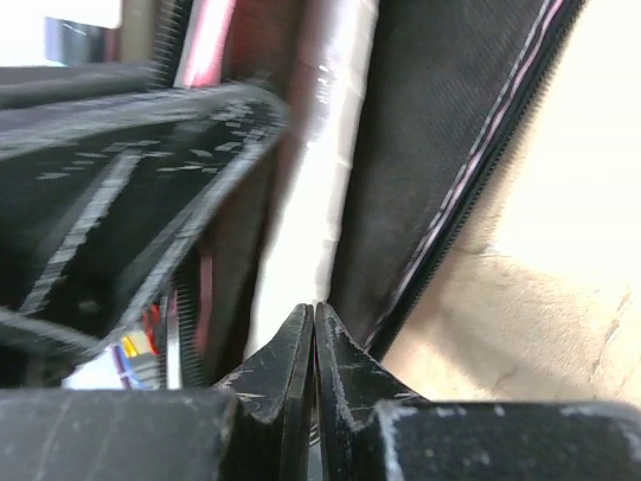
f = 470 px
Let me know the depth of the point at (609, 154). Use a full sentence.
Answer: Relative to the camera, the point at (609, 154) sits at a depth of 5.1 inches.
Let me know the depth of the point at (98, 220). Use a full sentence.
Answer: Relative to the camera, the point at (98, 220) sits at a depth of 4.4 inches.
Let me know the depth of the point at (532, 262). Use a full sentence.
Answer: Relative to the camera, the point at (532, 262) sits at a depth of 5.8 inches.
